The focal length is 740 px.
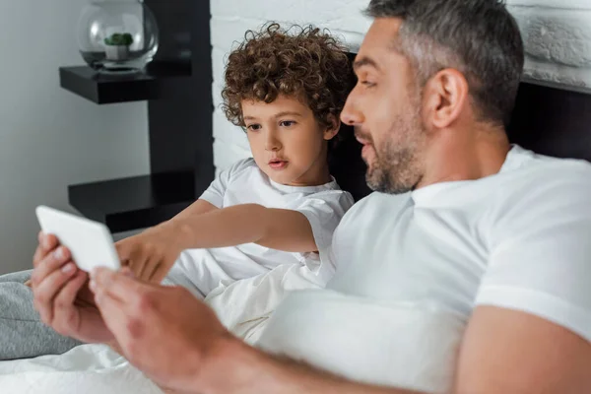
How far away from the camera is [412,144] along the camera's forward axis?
3.34 ft

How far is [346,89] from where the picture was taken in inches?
58.6

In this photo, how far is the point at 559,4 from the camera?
1.07 metres

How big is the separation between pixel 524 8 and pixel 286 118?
19.2 inches

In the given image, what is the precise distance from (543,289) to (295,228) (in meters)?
0.58

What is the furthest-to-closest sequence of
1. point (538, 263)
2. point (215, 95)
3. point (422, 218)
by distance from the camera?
point (215, 95) → point (422, 218) → point (538, 263)

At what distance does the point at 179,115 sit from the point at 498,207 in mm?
1575

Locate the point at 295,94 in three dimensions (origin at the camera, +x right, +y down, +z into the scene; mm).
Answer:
(-1, -199, 1425)

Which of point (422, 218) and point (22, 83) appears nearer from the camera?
point (422, 218)

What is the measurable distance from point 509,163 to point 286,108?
0.55m

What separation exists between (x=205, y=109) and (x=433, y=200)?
1262mm

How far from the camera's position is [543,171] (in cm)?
89

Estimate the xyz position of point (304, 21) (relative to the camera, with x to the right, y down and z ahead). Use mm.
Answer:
(21, -401, 1683)

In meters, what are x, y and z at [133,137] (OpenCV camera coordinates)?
(-0.57, -0.21, 2.60)

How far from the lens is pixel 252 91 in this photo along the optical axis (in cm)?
143

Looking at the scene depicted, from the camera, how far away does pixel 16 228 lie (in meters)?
2.46

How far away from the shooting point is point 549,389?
74cm

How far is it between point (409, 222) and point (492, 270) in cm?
22

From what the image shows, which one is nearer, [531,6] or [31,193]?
[531,6]

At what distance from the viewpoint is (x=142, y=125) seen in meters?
2.61

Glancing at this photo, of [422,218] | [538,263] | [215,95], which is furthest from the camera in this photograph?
[215,95]

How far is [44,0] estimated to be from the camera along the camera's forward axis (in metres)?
2.35

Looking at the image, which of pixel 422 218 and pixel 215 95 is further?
pixel 215 95
